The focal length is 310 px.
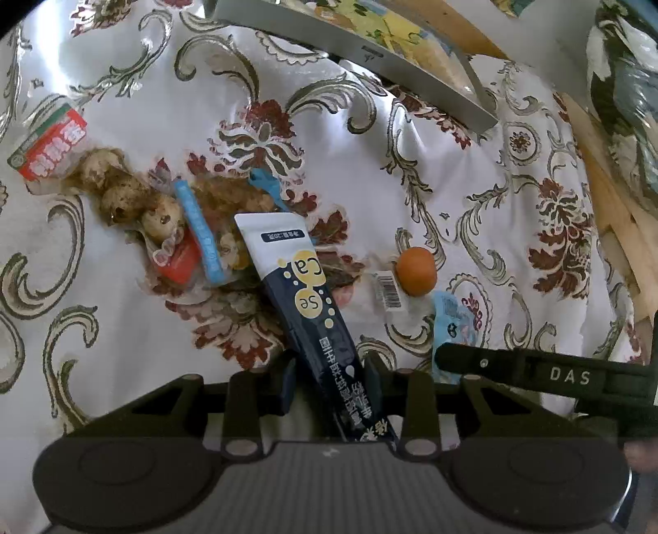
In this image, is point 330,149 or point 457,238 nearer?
point 330,149

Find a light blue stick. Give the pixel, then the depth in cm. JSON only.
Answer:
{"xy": [200, 232], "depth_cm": 14.9}

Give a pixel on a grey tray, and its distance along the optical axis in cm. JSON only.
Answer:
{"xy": [370, 58], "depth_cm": 24.6}

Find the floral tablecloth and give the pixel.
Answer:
(123, 62)

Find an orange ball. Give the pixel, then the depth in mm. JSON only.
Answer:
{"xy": [416, 271], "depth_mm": 218}

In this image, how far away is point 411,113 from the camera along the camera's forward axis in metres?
0.257

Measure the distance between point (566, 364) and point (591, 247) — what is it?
11.48 inches

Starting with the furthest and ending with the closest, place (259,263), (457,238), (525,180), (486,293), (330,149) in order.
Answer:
(525,180) → (457,238) → (486,293) → (330,149) → (259,263)

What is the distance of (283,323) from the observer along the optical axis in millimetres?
145

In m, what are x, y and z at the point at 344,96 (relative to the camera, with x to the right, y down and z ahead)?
(0.009, -0.140, 0.195)

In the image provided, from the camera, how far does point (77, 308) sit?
0.111 metres

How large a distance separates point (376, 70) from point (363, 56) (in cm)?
2.2

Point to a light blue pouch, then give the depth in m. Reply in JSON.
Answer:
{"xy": [452, 325], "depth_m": 0.210}

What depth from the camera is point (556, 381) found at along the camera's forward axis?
104mm

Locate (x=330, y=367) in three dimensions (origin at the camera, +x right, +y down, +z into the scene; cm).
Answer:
(-0.1, 3.9, 14.3)

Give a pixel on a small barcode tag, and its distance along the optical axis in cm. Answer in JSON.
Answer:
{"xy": [389, 290], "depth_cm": 21.7}

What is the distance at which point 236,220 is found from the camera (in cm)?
15.2

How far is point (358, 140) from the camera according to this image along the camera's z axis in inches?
8.97

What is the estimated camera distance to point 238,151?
0.651 feet

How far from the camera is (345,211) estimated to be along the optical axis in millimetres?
240

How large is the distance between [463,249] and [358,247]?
12.4cm

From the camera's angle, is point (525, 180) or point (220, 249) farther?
point (525, 180)

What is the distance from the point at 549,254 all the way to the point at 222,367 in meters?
0.360
